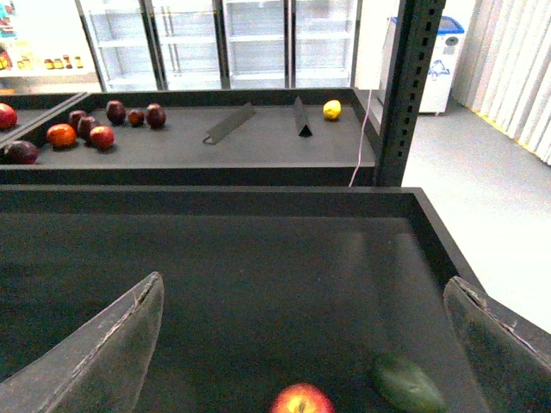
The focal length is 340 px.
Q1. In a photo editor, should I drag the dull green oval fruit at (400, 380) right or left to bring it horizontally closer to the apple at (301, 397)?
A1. left

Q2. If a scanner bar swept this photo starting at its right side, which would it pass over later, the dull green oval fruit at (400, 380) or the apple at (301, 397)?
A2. the apple

